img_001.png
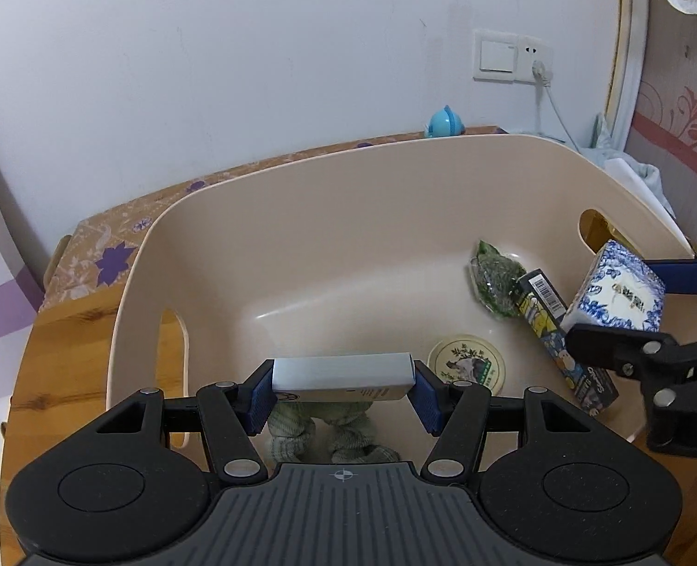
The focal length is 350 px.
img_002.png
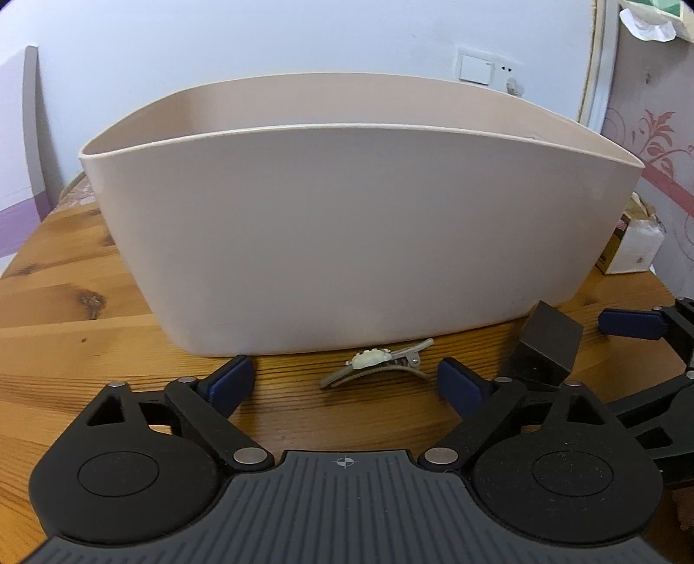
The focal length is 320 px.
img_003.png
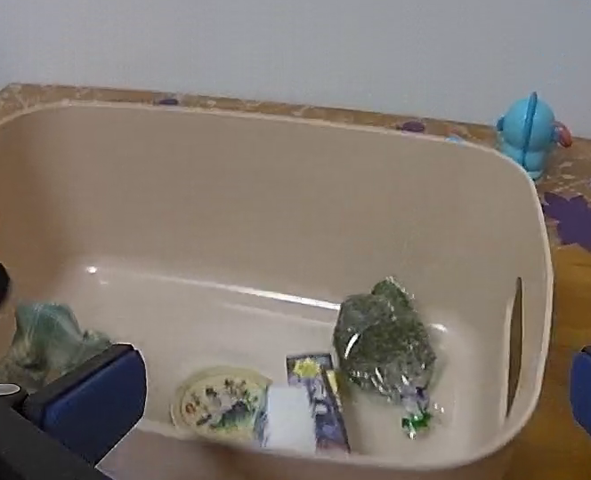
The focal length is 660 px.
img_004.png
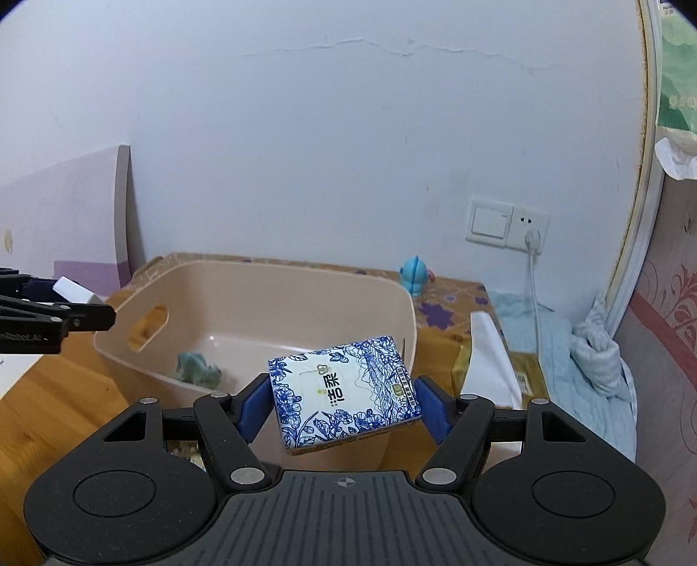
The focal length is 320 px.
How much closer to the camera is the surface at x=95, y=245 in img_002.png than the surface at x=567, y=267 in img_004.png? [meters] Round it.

0.35 meters

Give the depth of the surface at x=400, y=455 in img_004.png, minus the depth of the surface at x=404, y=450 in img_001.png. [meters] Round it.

0.11 meters

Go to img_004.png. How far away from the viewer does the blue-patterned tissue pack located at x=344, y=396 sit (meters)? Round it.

0.12 meters

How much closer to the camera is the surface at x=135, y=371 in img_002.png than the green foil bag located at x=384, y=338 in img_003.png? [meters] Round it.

0.19 meters

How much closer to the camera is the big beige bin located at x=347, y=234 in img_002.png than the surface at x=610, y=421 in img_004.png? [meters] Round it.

0.28 meters

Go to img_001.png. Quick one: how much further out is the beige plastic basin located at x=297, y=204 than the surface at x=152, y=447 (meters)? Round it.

0.16 meters

